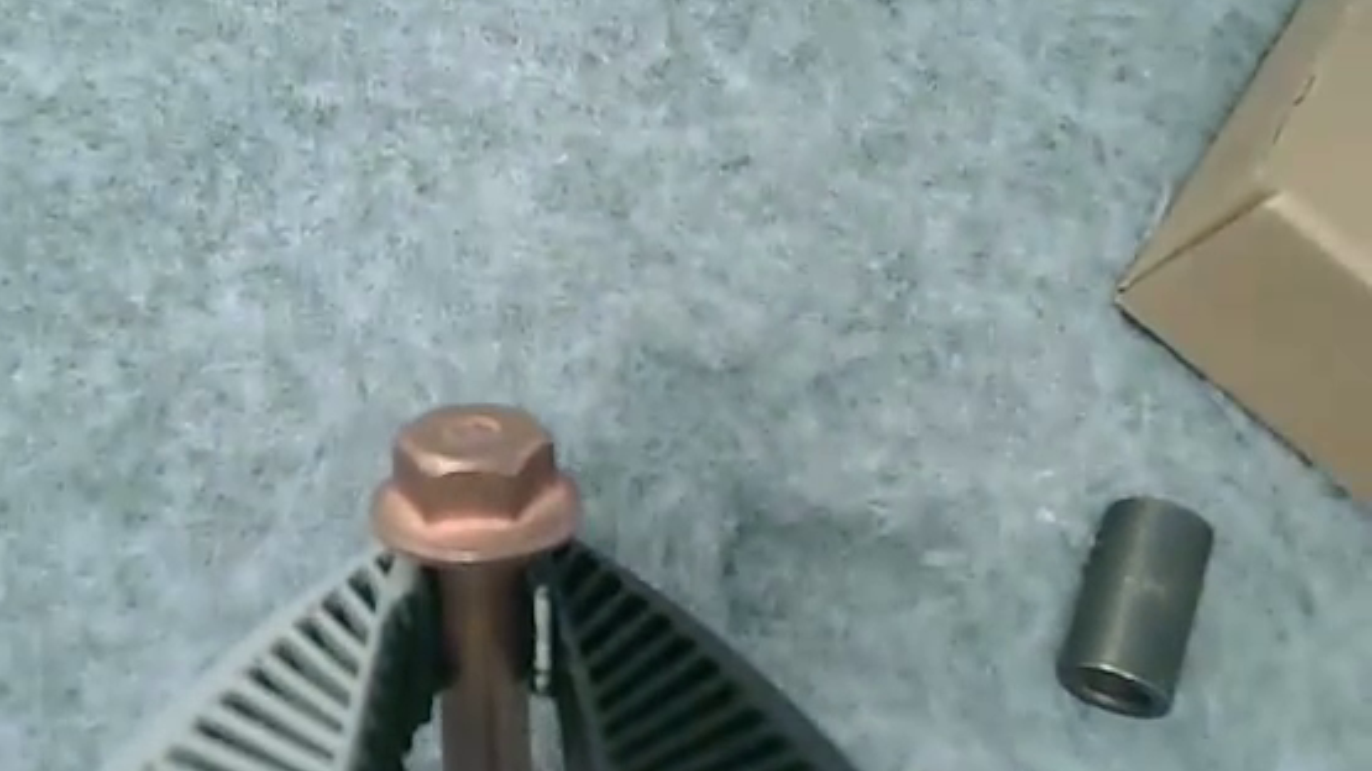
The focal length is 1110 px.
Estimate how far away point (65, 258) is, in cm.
19.5
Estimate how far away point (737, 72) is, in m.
0.24
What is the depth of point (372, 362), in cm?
19.5
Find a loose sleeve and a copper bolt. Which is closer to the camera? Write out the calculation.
Loose sleeve: pixel (1138, 609), depth ≈ 18.8 cm
Copper bolt: pixel (478, 648), depth ≈ 12.0 cm
Depths: 12.0 < 18.8
Closer: copper bolt
